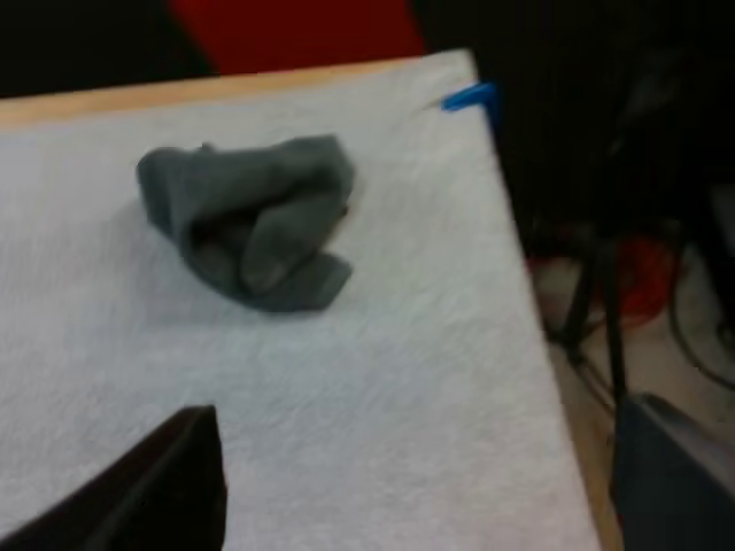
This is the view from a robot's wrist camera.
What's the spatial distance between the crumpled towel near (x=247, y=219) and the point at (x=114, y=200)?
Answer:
14.6 cm
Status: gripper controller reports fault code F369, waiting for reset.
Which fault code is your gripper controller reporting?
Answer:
F369
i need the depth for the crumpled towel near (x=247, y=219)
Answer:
54.3 cm
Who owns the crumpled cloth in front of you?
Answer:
I can't tell who owns the cloth from this photo.
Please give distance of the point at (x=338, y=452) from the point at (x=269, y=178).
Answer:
21.3 cm
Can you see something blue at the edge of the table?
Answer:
Yes
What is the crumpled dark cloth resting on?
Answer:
A white-covered table
